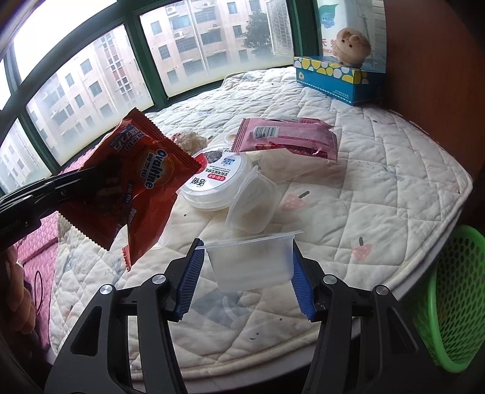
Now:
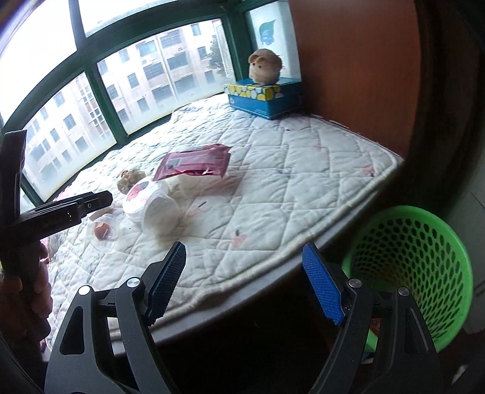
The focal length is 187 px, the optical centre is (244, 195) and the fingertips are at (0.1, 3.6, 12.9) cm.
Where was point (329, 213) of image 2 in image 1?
[436, 227]
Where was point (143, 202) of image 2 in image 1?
[219, 180]
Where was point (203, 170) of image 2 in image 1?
[314, 149]
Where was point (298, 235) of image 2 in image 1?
[418, 249]
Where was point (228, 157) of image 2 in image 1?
[335, 139]
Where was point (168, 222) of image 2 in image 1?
[262, 215]
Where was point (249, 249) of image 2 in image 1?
[375, 264]
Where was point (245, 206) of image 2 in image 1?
[360, 206]
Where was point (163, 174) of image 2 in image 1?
[249, 144]
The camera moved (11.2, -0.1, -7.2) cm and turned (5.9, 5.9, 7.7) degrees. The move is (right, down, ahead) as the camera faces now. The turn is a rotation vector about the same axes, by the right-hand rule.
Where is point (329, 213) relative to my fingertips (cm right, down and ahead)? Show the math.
Same point in image 1: (436, 227)
Lens distortion: too large to triangulate
Depth ≈ 22.0 cm
Right of the camera ≈ 10.9 cm
Down from the camera ≈ 2.3 cm
From the fingertips = (right, down, depth) − fingertips = (10.9, 2.3, 22.0) − (0.1, 3.6, 12.9) = (10.8, -1.3, 9.1) cm
Between the fingers? no
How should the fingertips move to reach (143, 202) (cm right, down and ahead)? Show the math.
Same point in image 1: (219, 180)
Lens distortion: too large to triangulate
Depth ≈ 26.6 cm
Right of the camera ≈ -15.9 cm
Down from the camera ≈ 1.0 cm
From the fingertips = (right, down, depth) − fingertips = (-15.9, 1.0, 26.6) − (0.1, 3.6, 12.9) = (-16.0, -2.6, 13.7) cm
Between the fingers? no
